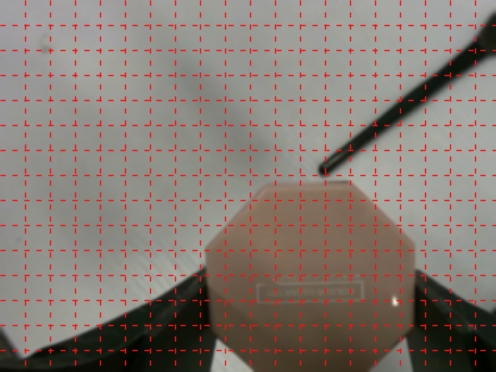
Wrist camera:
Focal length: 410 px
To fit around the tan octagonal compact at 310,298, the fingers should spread 6cm.
